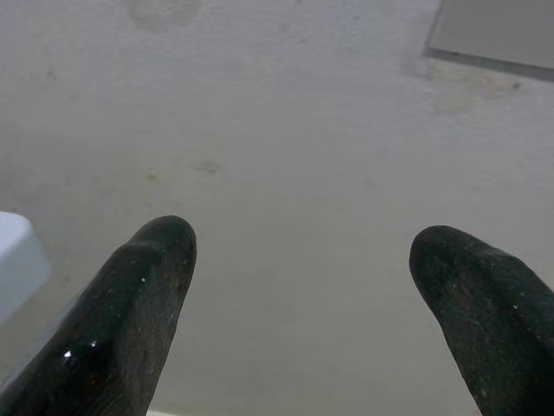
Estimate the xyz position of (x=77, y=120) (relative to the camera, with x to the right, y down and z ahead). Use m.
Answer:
(-0.238, -0.103, 0.413)

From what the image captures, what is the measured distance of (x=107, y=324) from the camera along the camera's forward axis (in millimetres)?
59

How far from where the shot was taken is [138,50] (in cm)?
36.3

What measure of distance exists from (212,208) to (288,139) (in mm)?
139

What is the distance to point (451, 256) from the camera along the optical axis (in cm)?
8.6

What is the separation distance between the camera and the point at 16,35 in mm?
369

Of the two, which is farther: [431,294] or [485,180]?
[485,180]

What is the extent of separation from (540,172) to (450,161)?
9.8 centimetres

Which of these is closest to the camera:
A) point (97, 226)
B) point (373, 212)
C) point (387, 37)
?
point (387, 37)

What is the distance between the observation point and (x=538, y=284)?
69mm

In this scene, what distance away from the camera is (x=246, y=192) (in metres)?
0.442

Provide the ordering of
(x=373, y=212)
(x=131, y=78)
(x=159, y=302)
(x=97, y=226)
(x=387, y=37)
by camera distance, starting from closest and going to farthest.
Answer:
(x=159, y=302) → (x=387, y=37) → (x=131, y=78) → (x=373, y=212) → (x=97, y=226)

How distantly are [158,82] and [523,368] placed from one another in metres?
0.396

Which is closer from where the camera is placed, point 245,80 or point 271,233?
point 245,80

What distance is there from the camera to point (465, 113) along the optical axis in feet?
1.183

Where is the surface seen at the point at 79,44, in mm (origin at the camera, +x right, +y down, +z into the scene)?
(-209, -170, 367)

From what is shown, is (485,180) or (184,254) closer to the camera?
(184,254)

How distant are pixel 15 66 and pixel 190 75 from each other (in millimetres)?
198

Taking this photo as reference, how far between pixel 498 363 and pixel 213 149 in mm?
381

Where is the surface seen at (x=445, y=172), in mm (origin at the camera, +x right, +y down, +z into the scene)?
(187, -40, 398)

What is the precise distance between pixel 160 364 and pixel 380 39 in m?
0.343

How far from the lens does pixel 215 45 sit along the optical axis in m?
0.352

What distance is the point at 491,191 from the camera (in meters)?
0.403
